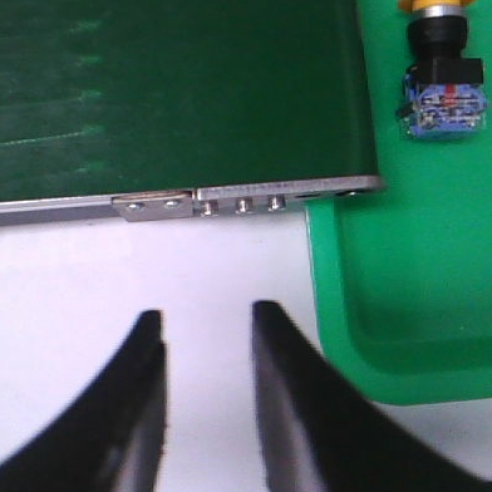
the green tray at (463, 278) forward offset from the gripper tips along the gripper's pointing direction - 0.180 m.
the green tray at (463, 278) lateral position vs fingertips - Right: 0.126 m.
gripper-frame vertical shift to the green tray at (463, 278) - Down: 0.083 m.
